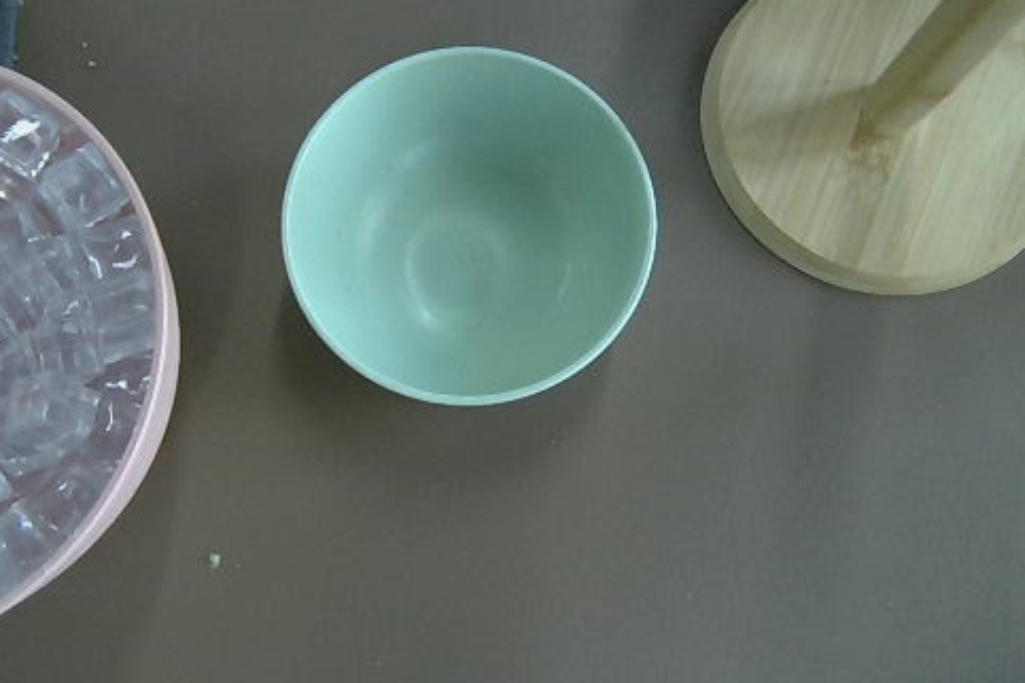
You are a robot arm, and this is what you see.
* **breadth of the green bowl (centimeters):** 13.4
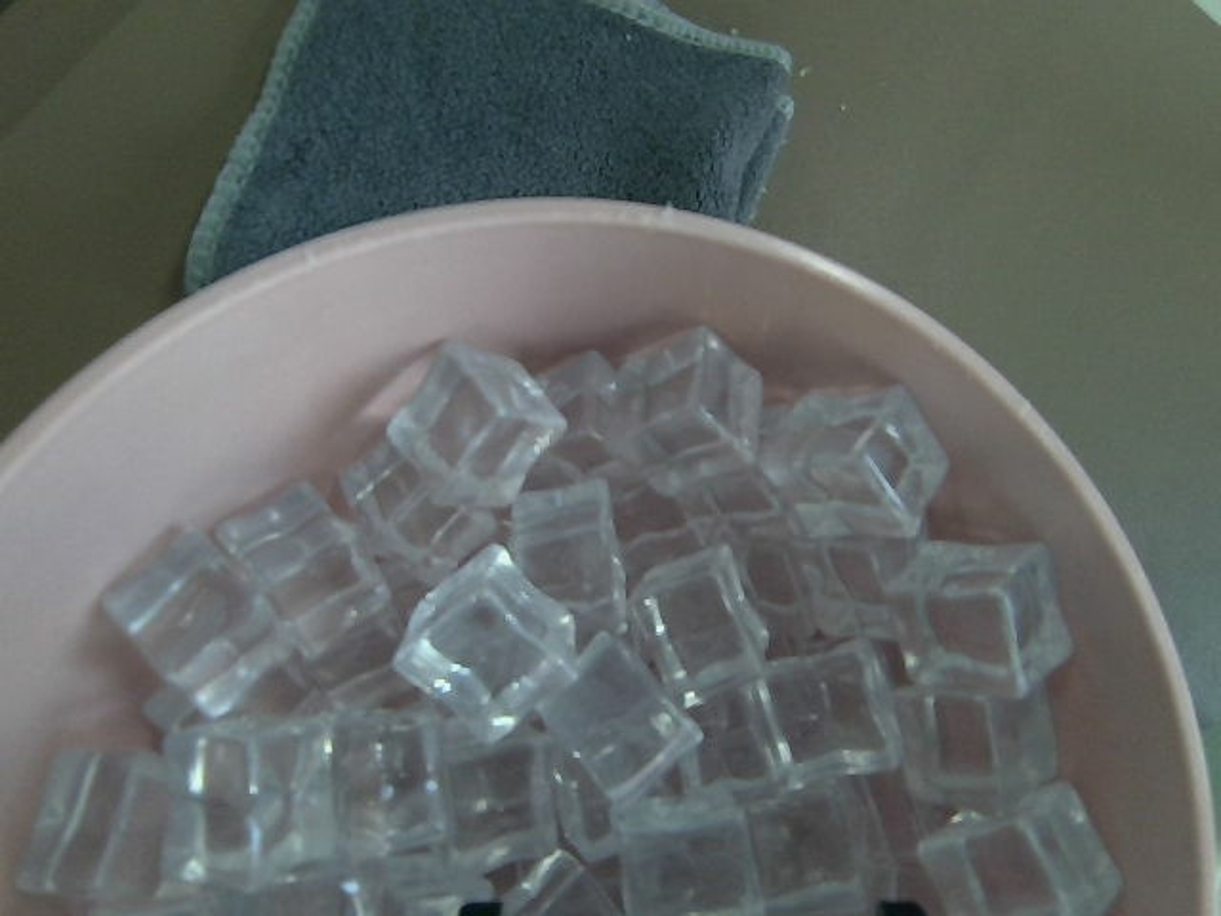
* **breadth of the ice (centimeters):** 2.9
